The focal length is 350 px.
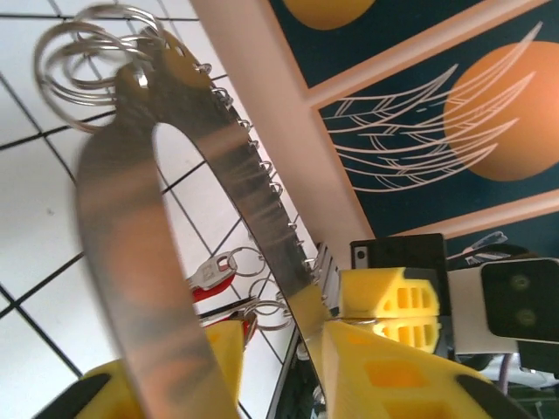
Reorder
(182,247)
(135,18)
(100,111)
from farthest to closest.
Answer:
(135,18) → (182,247) → (100,111)

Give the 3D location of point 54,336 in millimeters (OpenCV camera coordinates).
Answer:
(-166, 93, 254)

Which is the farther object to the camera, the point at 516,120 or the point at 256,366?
the point at 516,120

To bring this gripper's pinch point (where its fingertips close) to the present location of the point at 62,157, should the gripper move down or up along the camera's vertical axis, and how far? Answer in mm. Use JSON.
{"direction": "up", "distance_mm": 82}

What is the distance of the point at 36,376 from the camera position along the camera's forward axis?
23.7 cm

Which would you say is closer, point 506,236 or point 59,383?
point 59,383

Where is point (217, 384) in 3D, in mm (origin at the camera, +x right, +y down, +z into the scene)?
(-11, 33, 65)

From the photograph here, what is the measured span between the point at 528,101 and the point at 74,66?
25.72 inches

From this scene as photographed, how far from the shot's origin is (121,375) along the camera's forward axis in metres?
0.064

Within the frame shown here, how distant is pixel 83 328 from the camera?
0.273 m

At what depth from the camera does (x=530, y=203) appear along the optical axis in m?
0.636

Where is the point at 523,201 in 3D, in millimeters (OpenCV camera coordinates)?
(458, -19, 637)

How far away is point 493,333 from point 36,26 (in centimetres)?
43.8

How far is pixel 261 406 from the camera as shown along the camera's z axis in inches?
16.96

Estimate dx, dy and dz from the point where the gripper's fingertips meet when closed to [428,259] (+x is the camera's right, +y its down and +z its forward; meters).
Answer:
(0.095, -0.003, 0.126)

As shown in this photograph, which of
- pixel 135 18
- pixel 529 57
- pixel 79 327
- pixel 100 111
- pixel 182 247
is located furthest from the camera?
pixel 529 57

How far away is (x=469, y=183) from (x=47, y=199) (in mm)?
667

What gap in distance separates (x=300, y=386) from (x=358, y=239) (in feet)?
1.180

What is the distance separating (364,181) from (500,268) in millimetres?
526

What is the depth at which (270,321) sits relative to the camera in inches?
19.90

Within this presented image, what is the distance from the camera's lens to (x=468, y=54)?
55.9 cm

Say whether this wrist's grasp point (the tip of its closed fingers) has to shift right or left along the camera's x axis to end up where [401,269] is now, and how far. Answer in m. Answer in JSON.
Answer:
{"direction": "right", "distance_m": 0.062}

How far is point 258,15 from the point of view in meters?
0.620

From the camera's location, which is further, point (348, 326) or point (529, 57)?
point (529, 57)

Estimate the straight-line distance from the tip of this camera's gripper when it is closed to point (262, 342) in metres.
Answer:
0.407

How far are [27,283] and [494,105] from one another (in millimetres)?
683

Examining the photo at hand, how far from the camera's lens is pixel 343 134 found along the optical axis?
2.223ft
